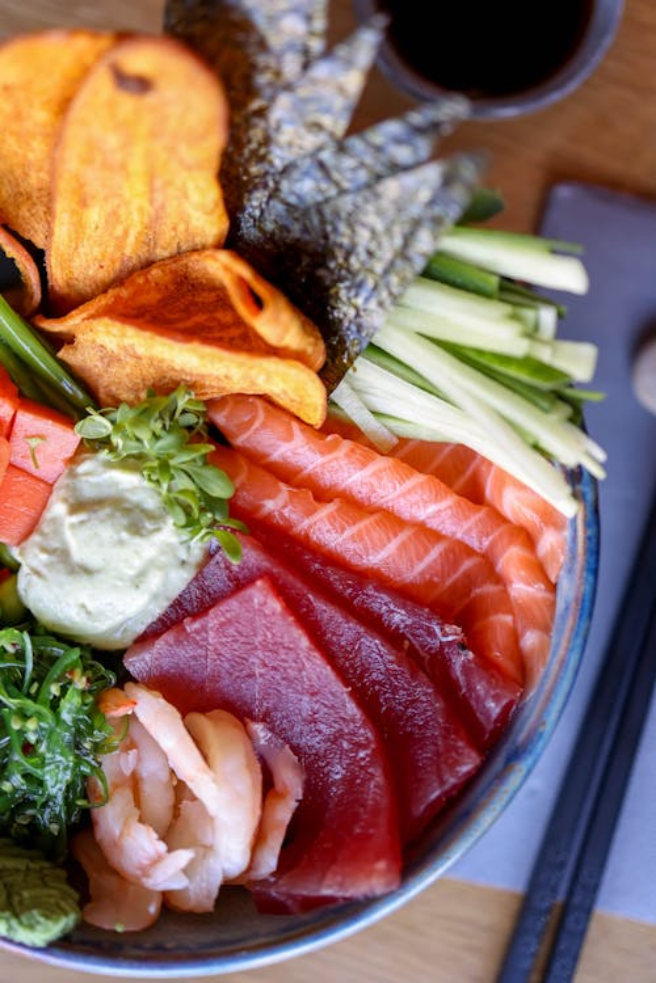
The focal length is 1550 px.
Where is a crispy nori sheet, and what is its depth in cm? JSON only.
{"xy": [360, 249], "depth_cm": 33.0}
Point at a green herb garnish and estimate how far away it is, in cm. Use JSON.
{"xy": [171, 460], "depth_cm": 34.8}
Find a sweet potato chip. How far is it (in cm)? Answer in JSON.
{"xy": [196, 336], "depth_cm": 33.2}
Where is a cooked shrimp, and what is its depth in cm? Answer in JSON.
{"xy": [130, 827], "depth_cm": 34.6}
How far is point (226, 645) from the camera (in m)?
0.355
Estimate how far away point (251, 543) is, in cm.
35.5
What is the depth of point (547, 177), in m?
0.375
